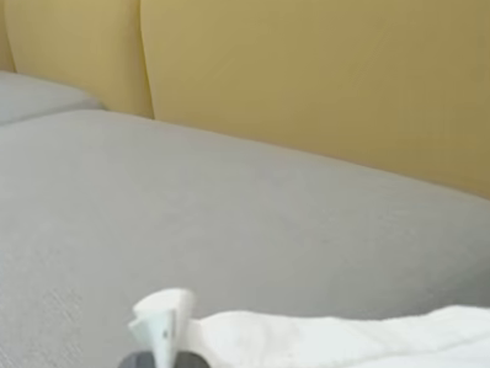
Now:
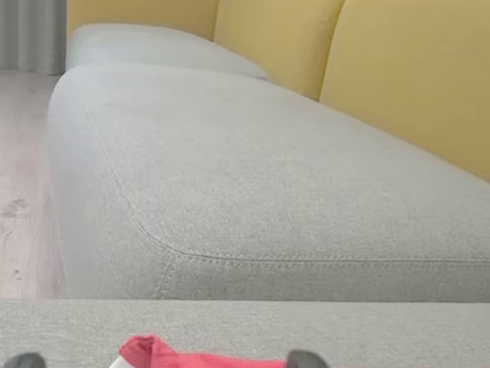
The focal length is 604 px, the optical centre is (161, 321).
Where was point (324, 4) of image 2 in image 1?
[120, 8]
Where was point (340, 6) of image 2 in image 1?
[137, 6]
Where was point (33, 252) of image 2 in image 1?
out of view
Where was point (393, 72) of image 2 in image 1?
[222, 63]
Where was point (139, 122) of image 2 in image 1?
out of view
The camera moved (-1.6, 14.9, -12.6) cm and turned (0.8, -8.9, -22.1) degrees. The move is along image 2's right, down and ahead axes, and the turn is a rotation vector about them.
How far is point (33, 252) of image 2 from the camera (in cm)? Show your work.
Match in image 1: out of view, so can't triangulate
Estimated depth ≈ 126.3 cm
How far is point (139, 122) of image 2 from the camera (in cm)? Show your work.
Match in image 1: out of view, so can't triangulate
Estimated depth ≈ 84.3 cm
